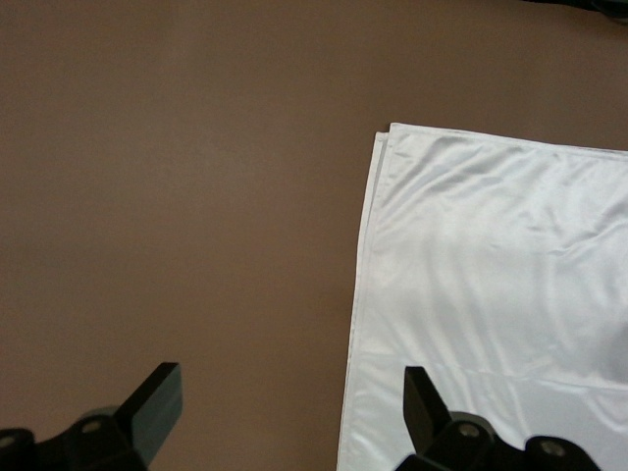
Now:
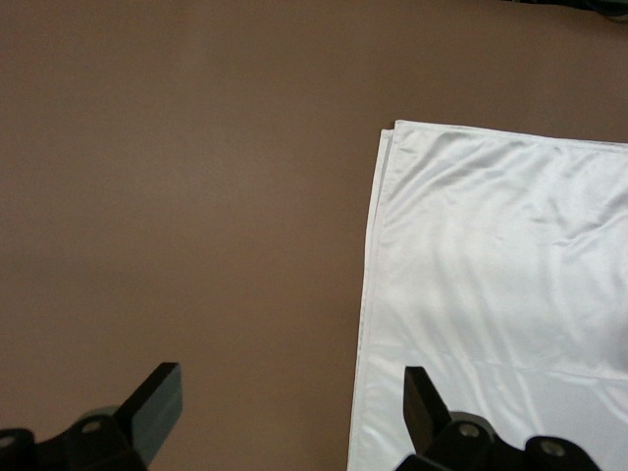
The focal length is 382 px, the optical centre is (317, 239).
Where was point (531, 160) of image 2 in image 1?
[529, 167]
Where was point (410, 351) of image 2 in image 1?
[401, 359]
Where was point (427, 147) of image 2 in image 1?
[422, 152]
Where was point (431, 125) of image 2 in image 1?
[427, 128]
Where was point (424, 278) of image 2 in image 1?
[417, 286]
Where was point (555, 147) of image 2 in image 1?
[554, 154]
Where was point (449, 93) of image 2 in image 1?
[447, 95]
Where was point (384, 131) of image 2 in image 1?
[378, 134]
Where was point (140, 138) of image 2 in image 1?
[123, 137]
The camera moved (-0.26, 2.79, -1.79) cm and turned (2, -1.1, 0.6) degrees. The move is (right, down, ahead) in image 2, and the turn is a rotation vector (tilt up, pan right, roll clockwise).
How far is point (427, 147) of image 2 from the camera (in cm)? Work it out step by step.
Same point in image 1: (422, 152)
Lens distortion: small
Without the rotation = (422, 152) rotated by (-2, 1.1, -0.6) degrees = (428, 164)
Parallax in y = 164 - 147 = 17 px
Pixels from centre = 164 - 239 = -75 px
Depth = (focal length * move down - pixels from centre * move ahead) / parallax = (382 * 2.79 - (-75) * (-1.79)) / 17 = (1065.78 - 134.25) / 17 = 931.53 / 17 = 54.8 cm
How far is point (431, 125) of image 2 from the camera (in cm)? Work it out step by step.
Same point in image 1: (427, 128)
Lens distortion: small
Without the rotation = (427, 128) rotated by (-2, 1.1, -0.6) degrees = (433, 141)
Parallax in y = 141 - 125 = 16 px
Pixels from centre = 141 - 239 = -98 px
Depth = (focal length * move down - pixels from centre * move ahead) / parallax = (382 * 2.79 - (-98) * (-1.79)) / 16 = (1065.78 - 175.42) / 16 = 890.36 / 16 = 55.6 cm
